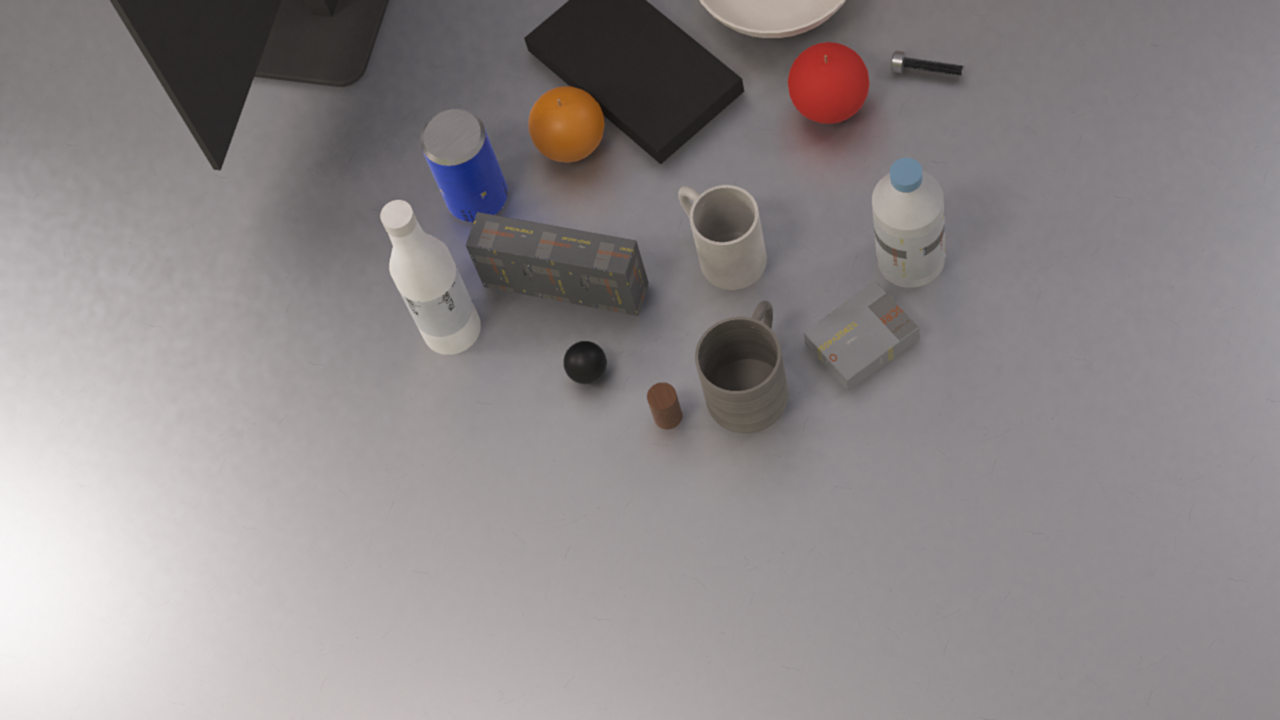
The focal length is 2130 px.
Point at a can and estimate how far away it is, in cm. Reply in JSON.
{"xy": [464, 164], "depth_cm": 210.9}
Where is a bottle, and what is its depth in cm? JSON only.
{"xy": [909, 225], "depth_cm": 200.2}
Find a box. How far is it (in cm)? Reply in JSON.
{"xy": [558, 263], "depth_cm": 207.7}
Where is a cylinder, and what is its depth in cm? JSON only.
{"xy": [664, 405], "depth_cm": 203.7}
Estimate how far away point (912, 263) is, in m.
2.063
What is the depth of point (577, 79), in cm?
224.1
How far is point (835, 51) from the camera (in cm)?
215.3
